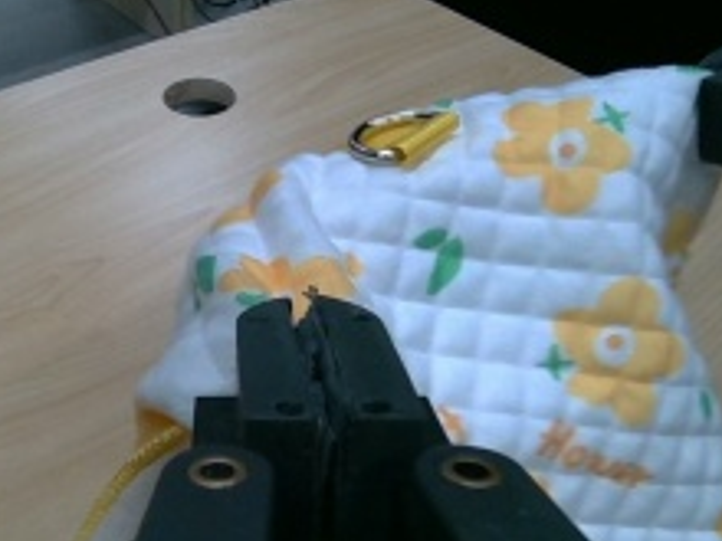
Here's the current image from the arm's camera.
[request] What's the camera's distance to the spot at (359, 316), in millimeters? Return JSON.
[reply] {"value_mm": 109}
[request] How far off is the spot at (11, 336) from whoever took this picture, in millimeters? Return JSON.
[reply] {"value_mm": 311}
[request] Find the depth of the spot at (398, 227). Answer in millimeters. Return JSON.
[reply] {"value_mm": 161}
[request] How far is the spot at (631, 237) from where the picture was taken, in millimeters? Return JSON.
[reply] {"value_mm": 172}
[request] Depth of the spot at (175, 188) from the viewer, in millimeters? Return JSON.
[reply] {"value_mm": 406}
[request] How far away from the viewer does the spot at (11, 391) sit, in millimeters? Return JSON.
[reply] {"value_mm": 289}
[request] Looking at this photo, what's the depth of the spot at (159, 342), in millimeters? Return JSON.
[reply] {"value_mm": 323}
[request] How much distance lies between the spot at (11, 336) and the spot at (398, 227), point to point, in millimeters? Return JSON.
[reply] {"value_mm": 231}
